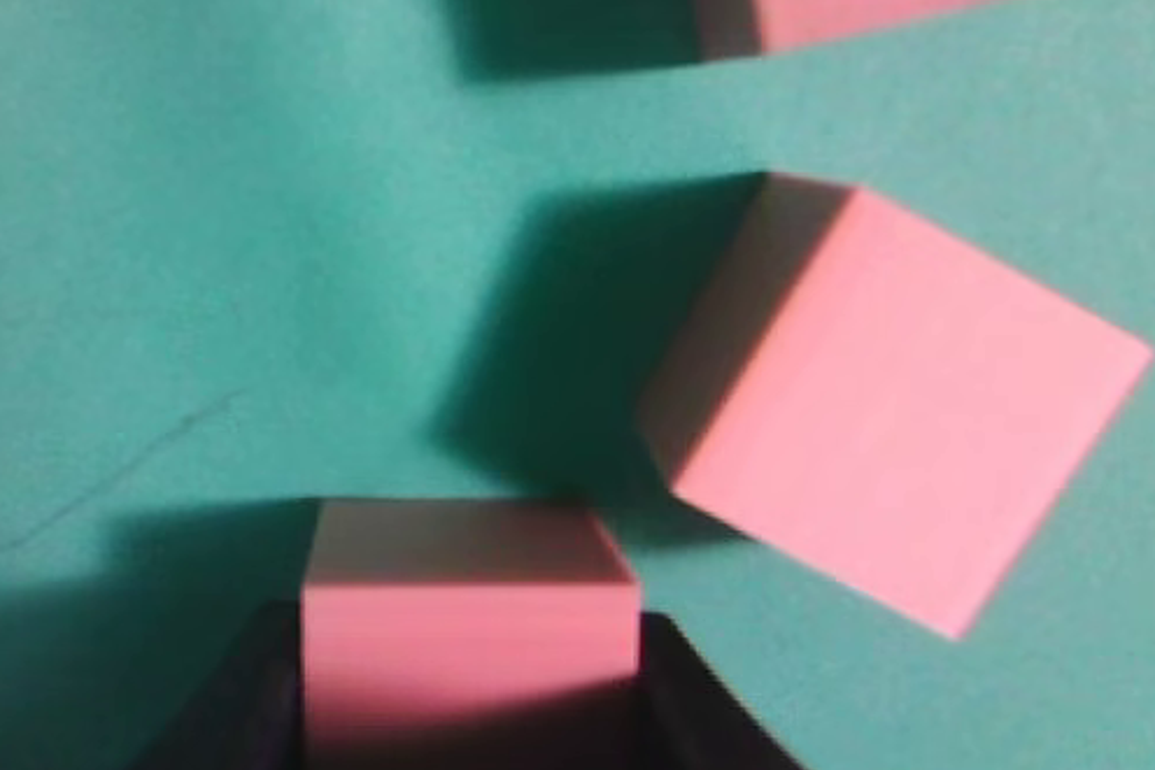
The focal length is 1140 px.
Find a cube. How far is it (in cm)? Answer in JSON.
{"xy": [874, 396], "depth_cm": 9.7}
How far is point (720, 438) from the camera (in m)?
0.098
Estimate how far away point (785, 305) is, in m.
0.096
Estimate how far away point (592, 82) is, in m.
0.121
